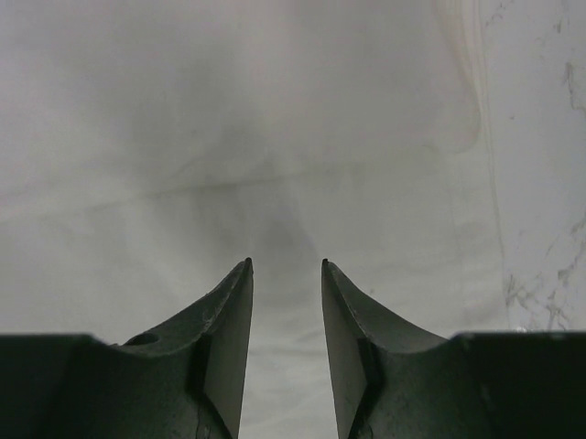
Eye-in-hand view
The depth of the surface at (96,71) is 141 mm.
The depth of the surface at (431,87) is 158 mm.
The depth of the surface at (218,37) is 144 mm.
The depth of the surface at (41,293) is 155 mm.
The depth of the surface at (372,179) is 163 mm.
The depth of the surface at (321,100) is 154 mm.
